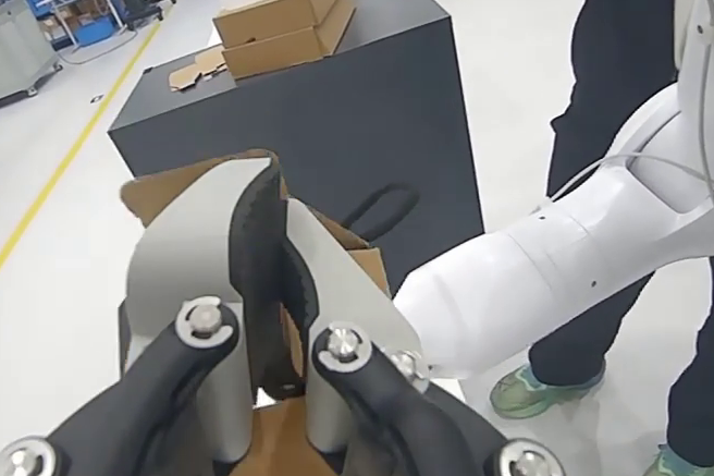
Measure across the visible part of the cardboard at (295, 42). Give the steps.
Actual span ≈ 28.3 cm
Opposite edges: (231, 73), (352, 16)
Span in pixels = √((352 - 231)² + (73 - 16)²) = 134 px
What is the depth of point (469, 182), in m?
1.150
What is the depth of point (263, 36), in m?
1.007
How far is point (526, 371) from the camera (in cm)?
124.5
